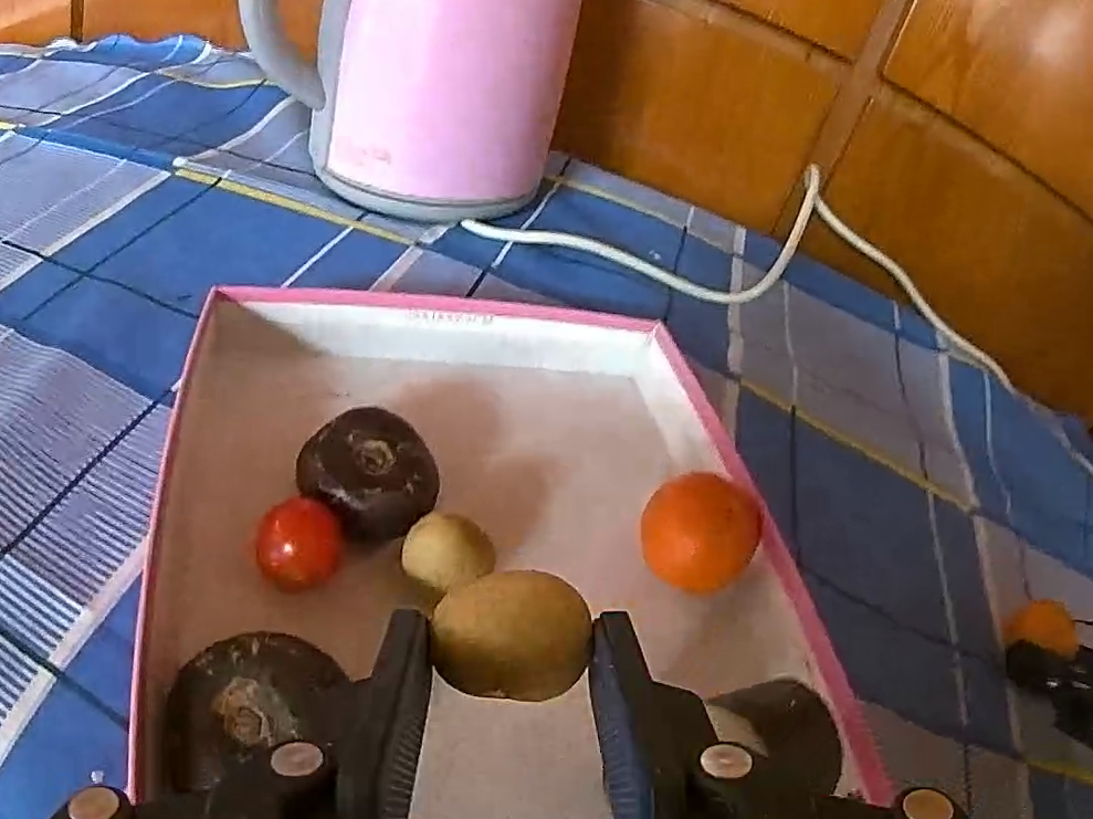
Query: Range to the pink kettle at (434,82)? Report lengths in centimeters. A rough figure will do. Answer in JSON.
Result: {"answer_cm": 31}
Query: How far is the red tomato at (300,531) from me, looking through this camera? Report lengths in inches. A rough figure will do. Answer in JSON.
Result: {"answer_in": 7}
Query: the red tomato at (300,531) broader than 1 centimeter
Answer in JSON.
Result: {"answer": true}
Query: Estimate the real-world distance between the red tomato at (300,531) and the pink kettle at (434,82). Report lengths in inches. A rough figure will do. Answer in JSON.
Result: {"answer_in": 10}
